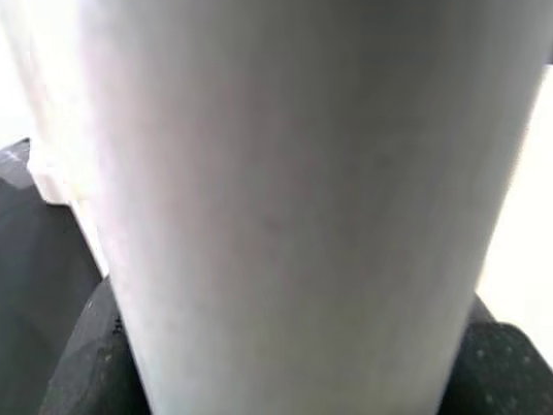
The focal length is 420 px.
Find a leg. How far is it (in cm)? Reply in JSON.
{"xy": [311, 168], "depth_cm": 4.4}
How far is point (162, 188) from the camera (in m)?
0.048
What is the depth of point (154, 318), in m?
0.060
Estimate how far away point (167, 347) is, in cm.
6.1
